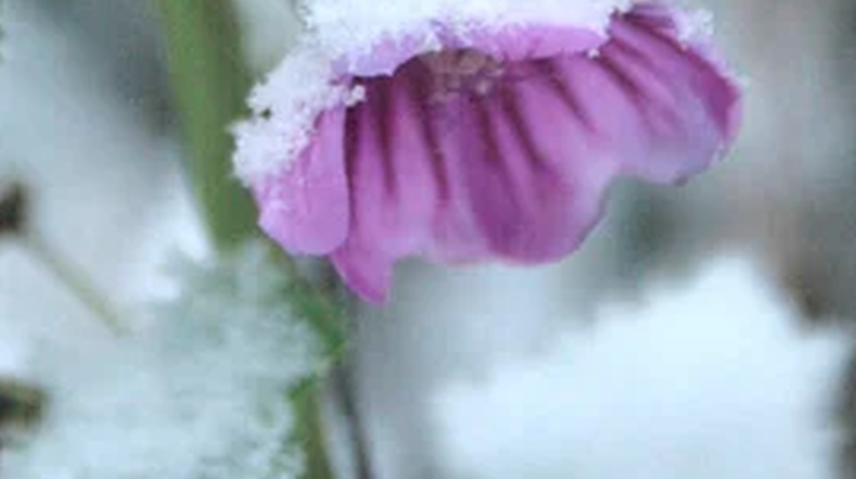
1. How far off is the green leaf at (169, 426) from whoever took this picture? A rough figure will do.
9 inches
2. How far off is the green stem at (236, 220) from whoever took this picture? A rough figure will do.
10 inches
3. How far off is the pink flower at (492, 144) from whoever took this picture? A rough figure will do.
9 inches
